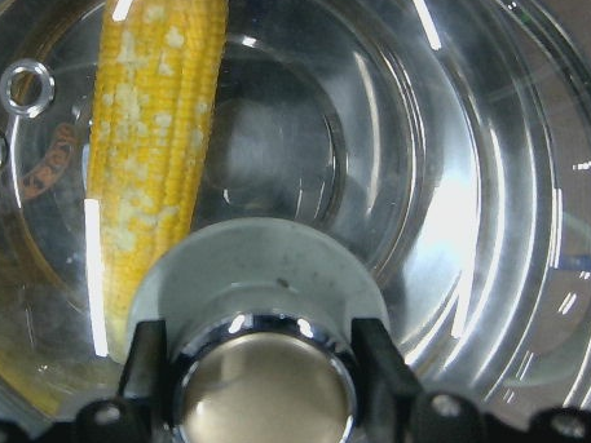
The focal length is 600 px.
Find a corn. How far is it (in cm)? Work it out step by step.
Pixel: (161, 54)
Edge pixels: (91, 151), (202, 168)
Span in pixels = √((202 − 91)² + (168 − 151)²) = 112 px
Physical span ≈ 4.6 cm
Depth = focal length × physical span / span in pixels = 600 × 4.6 / 112 = 24.6 cm
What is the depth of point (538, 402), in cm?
20.7
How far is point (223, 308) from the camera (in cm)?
14.0
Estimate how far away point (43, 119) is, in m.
0.243
